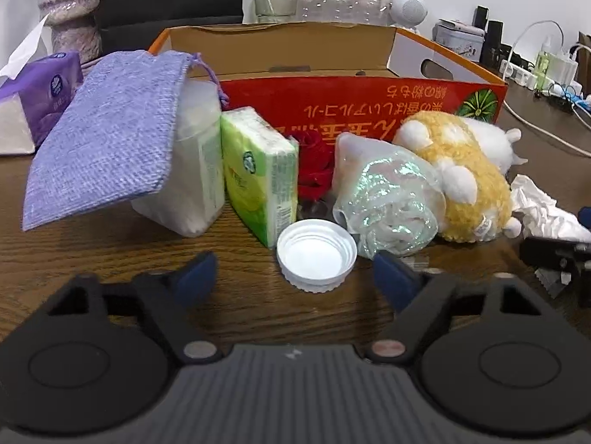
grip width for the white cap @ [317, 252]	4.0cm
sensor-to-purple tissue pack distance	22.8cm
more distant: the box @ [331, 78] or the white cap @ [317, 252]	The box
